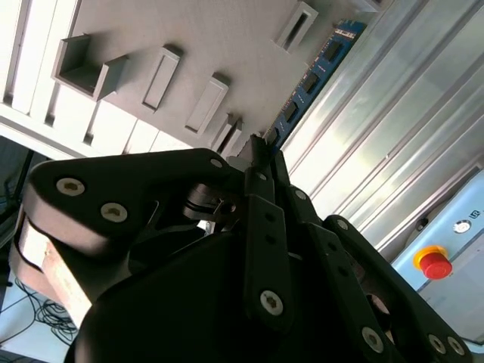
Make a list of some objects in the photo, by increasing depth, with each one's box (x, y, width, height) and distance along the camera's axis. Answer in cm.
gray rectangular plastic bracket: [275, 2, 43, 51], 22.6 cm
gray rectangular plastic bracket: [142, 47, 39, 65], 25.2 cm
gray rectangular plastic bracket: [185, 76, 43, 61], 26.2 cm
gray rectangular plastic bracket: [220, 119, 23, 39], 27.0 cm
gray rectangular plastic bracket: [211, 114, 25, 38], 27.1 cm
red emergency stop button: [420, 253, 32, 27], 31.2 cm

